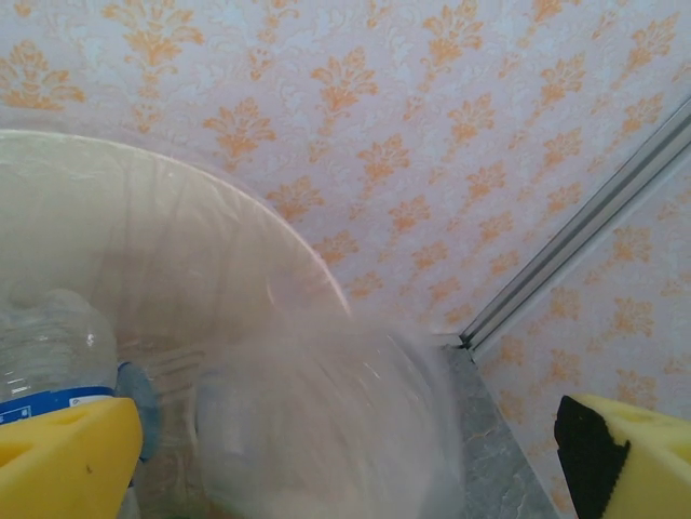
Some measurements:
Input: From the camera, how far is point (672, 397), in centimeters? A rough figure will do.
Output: 50
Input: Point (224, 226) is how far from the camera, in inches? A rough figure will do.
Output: 11
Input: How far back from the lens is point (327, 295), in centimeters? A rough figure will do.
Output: 24
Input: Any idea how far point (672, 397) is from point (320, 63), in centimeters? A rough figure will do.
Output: 55
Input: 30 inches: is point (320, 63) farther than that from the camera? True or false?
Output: false
